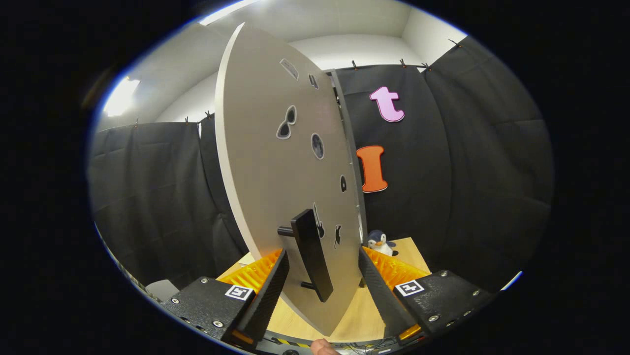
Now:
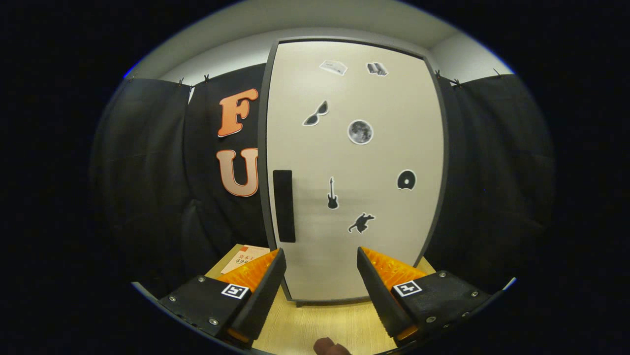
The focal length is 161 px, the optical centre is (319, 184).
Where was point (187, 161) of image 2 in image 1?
[209, 184]
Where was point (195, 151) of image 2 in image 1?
[214, 175]
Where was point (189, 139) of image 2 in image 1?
[208, 166]
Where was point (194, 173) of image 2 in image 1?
[217, 192]
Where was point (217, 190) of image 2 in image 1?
hidden
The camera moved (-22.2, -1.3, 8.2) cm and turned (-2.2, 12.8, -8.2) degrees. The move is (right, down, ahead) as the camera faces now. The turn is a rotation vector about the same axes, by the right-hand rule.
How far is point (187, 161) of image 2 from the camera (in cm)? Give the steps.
Same point in image 1: (209, 184)
Lens distortion: too large to triangulate
Depth: about 72.0 cm
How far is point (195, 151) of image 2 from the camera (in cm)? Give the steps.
Same point in image 1: (214, 175)
Lens distortion: too large to triangulate
Depth: about 71.8 cm
